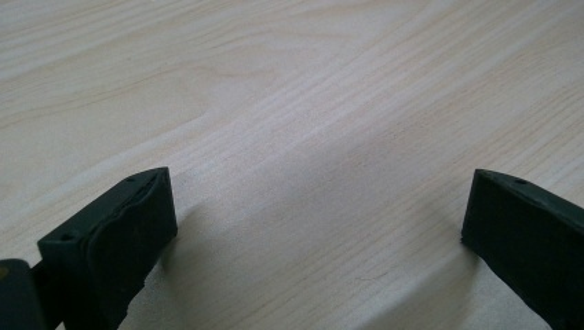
Under 20 centimeters from the camera, the point at column 43, row 59?

Yes

how far away is the point at column 353, row 143 from the point at column 183, row 59
Measure in centimetres.

8.3 centimeters

So is the point at column 569, row 238 further from the camera than 2.7 centimeters, would you say?

Yes

Depth estimate for the point at column 409, row 168, please. Measure in centimetres.

10.8 centimeters

Give the depth of the point at column 183, row 59 relative to the camera. Measure in centimetres.

13.2 centimeters

How far away does the point at column 474, row 307 sit from the point where this was shot? Measure in centimetres.

8.9 centimeters

